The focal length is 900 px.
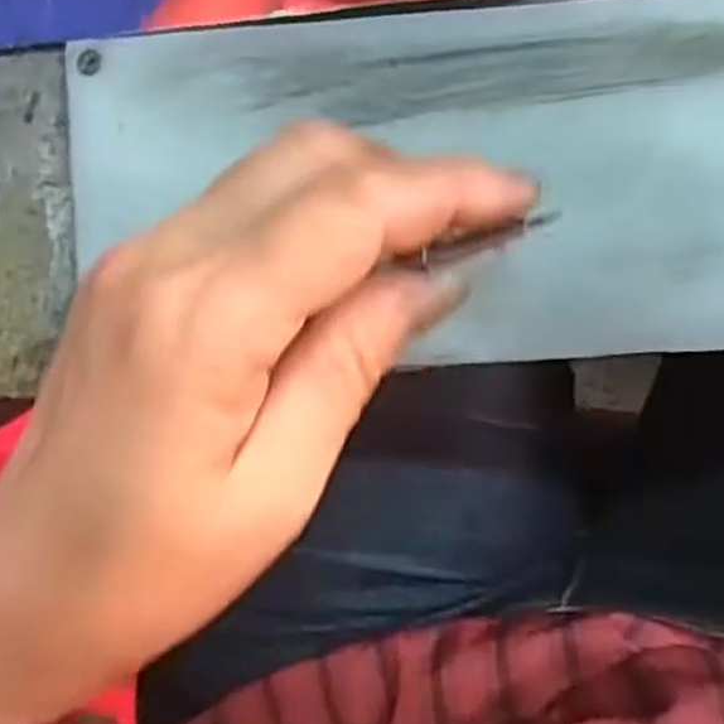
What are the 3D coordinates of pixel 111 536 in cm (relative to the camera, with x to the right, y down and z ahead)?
(-4.4, 3.0, 16.7)

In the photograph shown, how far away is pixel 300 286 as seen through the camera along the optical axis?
16.3 cm

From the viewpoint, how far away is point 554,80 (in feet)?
0.728

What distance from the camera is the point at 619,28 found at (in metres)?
0.217

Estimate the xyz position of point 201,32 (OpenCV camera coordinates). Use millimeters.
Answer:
(-44, -90, 234)

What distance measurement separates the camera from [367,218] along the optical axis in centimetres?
16.3

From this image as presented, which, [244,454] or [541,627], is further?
[541,627]

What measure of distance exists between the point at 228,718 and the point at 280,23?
26.0 cm

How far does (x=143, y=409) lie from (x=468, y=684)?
0.205 metres

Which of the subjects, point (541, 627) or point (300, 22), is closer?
point (300, 22)

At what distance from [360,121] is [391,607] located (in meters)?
0.215

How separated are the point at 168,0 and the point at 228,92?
32mm

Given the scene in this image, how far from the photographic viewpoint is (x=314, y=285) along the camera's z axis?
0.538 ft

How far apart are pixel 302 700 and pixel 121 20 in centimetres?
25.0

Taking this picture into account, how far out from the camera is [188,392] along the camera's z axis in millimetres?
162

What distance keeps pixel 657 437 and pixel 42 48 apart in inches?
12.54

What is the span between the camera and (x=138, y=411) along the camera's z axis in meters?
0.161

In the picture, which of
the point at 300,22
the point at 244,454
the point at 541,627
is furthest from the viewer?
the point at 541,627

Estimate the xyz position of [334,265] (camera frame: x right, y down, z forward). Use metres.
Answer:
(-0.005, -0.018, 0.164)

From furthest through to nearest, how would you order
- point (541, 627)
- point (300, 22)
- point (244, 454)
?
1. point (541, 627)
2. point (300, 22)
3. point (244, 454)

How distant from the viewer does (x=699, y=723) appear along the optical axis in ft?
0.873

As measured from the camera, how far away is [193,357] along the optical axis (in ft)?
0.525
